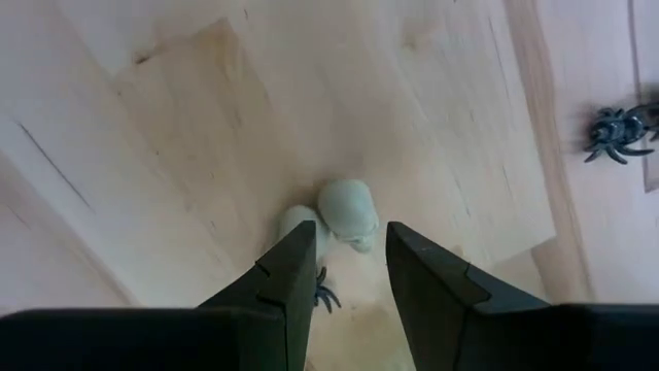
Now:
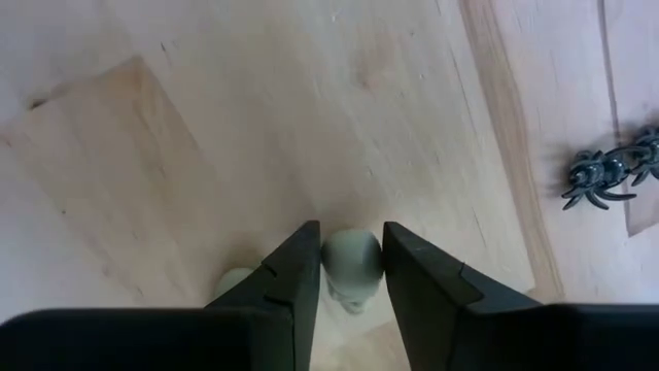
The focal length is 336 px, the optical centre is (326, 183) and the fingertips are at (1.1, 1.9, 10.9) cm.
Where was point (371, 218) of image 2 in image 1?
[412, 167]
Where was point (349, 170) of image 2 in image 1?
[395, 122]
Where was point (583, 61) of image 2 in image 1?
[609, 26]
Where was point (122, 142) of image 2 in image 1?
[207, 94]
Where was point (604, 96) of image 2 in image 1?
[627, 61]
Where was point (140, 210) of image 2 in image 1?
[218, 153]
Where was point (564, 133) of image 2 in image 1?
[588, 93]
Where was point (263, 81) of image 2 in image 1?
[327, 43]
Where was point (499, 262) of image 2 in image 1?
[523, 210]
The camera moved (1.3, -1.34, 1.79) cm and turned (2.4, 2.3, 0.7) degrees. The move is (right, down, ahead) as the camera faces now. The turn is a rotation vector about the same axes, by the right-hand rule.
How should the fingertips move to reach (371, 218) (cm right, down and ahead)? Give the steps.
Same point in image 1: (412, 167)
Lens distortion: small
With the camera's turn undone = (412, 167) rotated by (-2.4, -2.3, -0.7) degrees = (398, 180)
Parallax in y = 180 - 218 = -38 px
Pixels from centre = 180 - 183 = -3 px
Depth = (focal length · move down - pixels from centre · move ahead) / parallax = (336 · (-1.34) - (-3) · 1.79) / (-38) = (-450.24 - (-5.37)) / (-38) = -444.87 / (-38) = 11.7 cm
Right of the camera = (x - centre x) · depth / focal length = (371 - 326) · 11.7 / 336 = 1.6 cm
Down from the camera = (y - centre y) · depth / focal length = (218 - 183) · 11.7 / 336 = 1.2 cm
From the fingertips = (right, down, depth) - fingertips = (1.6, 1.2, 11.7) - (1.1, 1.9, 10.9) = (0.5, -0.7, 0.8) cm
Would closing now pinch that exact spot? maybe
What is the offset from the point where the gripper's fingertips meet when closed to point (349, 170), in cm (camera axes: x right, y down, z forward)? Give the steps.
Same point in image 1: (395, 122)
Lens distortion: small
With the camera's turn undone = (395, 122) rotated by (-2.4, -2.3, -0.7) degrees = (380, 136)
Parallax in y = 136 - 170 = -34 px
Pixels from centre = 136 - 183 = -47 px
Depth = (focal length · move down - pixels from centre · move ahead) / parallax = (336 · (-1.34) - (-47) · 1.79) / (-34) = (-450.24 - (-84.13)) / (-34) = -366.11 / (-34) = 10.8 cm
Right of the camera = (x - centre x) · depth / focal length = (349 - 326) · 10.8 / 336 = 0.7 cm
Down from the camera = (y - centre y) · depth / focal length = (170 - 183) · 10.8 / 336 = -0.4 cm
From the fingertips = (right, down, depth) - fingertips = (0.7, -0.4, 10.8) - (1.1, 1.9, 10.9) = (-0.4, -2.3, -0.1) cm
Would closing now pinch that exact spot? no
